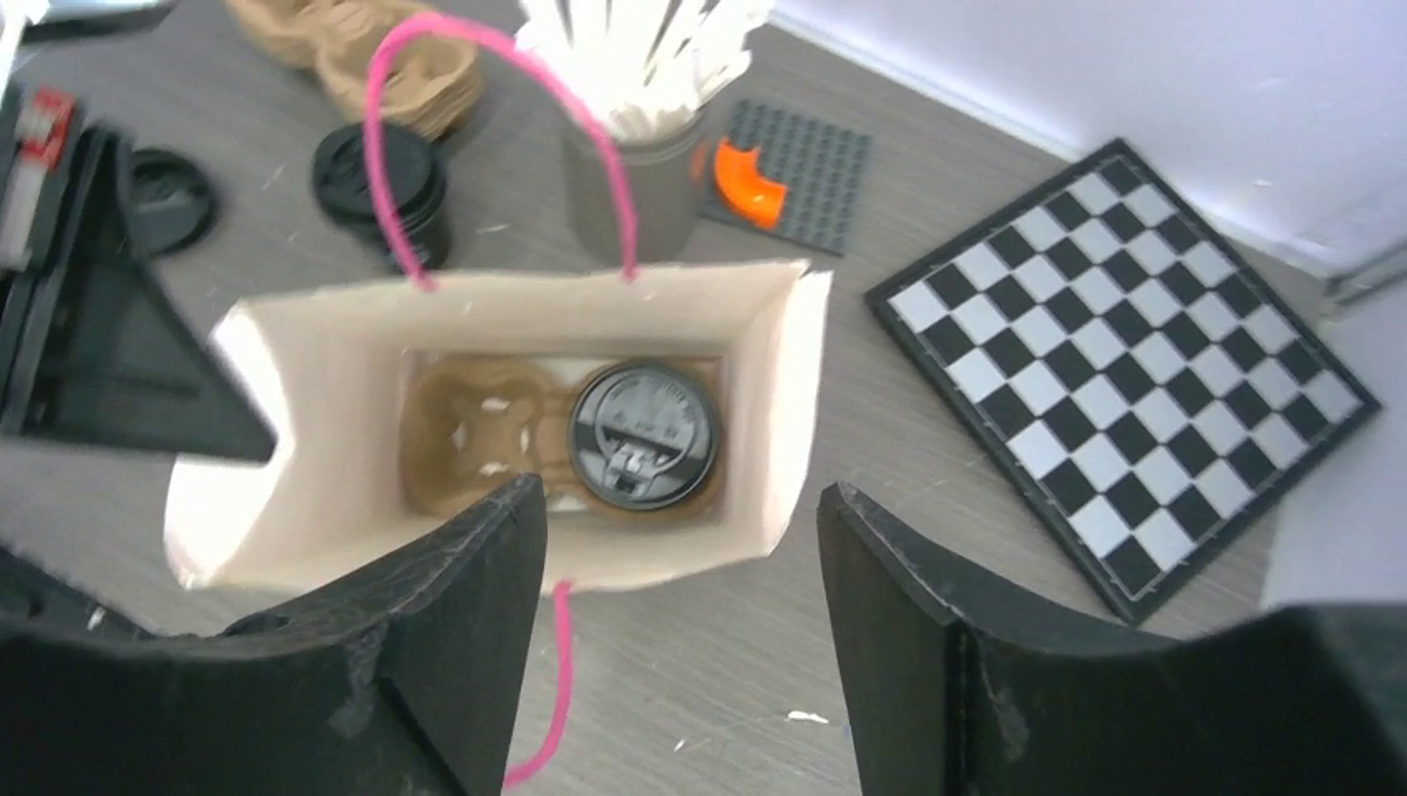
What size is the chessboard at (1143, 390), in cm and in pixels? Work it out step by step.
Actual span ≈ 31.3 cm
Opposite edges: (990, 217), (1255, 517)
Apparent span = √((1255 − 990)² + (517 − 217)²) = 400 px
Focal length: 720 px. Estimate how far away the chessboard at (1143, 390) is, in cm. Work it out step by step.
Depth = focal length × actual span ÷ apparent span = 720 × 31.3 ÷ 400 = 56.3 cm
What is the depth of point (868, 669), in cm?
11.0
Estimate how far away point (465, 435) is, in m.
0.462
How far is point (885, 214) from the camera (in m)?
0.630
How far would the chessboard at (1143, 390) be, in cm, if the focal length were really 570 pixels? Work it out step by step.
Depth = focal length × actual span ÷ apparent span = 570 × 31.3 ÷ 400 = 44.6 cm
